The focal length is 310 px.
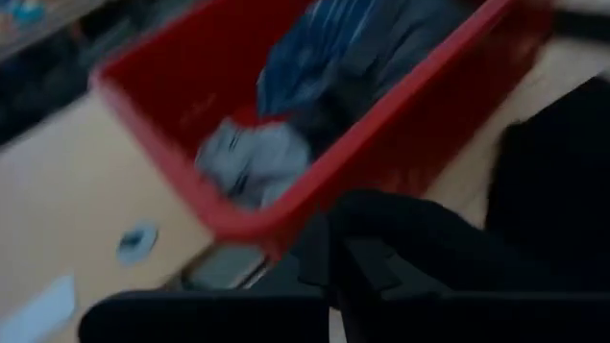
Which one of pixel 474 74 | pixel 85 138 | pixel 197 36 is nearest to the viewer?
pixel 474 74

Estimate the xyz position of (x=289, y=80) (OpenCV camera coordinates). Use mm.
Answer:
(-30, -180, 614)

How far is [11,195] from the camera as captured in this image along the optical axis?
26.92 inches

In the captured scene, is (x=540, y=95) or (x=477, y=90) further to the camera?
(x=540, y=95)

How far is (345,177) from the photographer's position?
23.4cm

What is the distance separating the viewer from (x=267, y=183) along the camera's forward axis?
0.42 meters

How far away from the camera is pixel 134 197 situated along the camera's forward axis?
0.56 m

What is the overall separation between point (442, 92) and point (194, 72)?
1.383ft

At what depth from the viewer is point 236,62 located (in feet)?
1.94

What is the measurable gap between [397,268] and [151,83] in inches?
21.30

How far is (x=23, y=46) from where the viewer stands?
6.178ft

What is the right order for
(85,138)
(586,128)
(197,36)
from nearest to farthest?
(586,128) < (197,36) < (85,138)

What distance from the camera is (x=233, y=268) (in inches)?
17.62

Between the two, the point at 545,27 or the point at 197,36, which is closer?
the point at 545,27

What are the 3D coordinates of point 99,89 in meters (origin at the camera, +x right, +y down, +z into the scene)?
(-0.278, -0.110, 0.419)

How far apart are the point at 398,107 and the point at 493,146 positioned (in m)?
0.31

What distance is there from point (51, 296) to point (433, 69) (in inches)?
23.83

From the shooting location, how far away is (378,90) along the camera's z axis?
36.8 centimetres

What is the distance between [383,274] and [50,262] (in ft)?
2.13

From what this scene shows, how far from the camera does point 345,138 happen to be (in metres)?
0.22

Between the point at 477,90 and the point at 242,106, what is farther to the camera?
the point at 242,106

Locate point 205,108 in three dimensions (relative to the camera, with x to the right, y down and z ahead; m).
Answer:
(-0.187, -0.118, 0.581)

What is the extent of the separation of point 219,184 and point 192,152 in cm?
18.2
